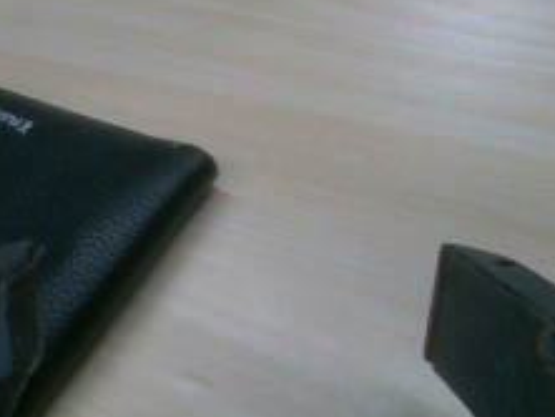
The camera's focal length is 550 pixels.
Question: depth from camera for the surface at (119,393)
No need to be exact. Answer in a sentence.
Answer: I'd estimate 142mm.

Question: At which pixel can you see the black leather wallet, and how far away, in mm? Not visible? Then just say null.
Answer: (13,204), 167mm

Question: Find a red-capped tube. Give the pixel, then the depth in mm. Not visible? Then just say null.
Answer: null

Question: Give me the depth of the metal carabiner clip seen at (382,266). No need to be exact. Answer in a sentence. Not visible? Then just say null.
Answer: null

